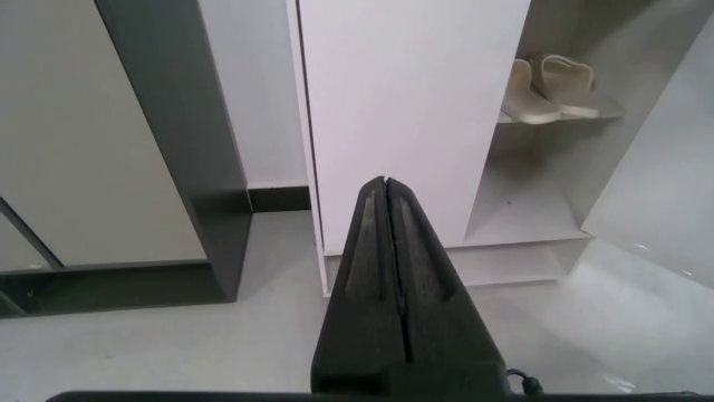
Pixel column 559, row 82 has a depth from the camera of 59 cm.
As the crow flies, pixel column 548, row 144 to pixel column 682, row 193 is 28 cm.
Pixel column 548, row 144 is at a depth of 77 cm.
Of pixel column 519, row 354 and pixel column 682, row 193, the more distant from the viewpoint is pixel column 519, row 354.
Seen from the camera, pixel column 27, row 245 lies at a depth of 57 cm.
